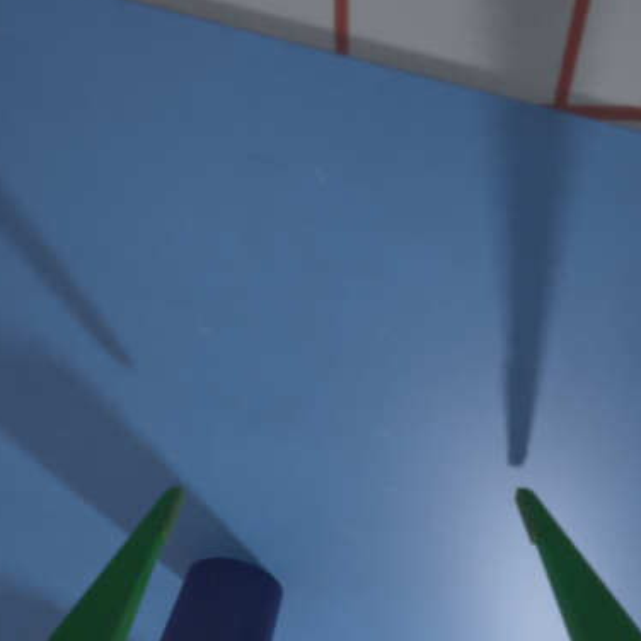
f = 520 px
nearer the camera, pixel x=459, y=502 or pixel x=503, y=611: Pixel x=459, y=502
nearer the camera, pixel x=408, y=500 or pixel x=437, y=619: Pixel x=408, y=500
nearer the camera, pixel x=43, y=479 or pixel x=132, y=370: Pixel x=132, y=370
viewer distance to pixel x=34, y=537: 0.19 m
distance between pixel x=132, y=370 and pixel x=437, y=619: 0.14 m
pixel x=43, y=479 distance from pixel x=459, y=502: 0.13 m
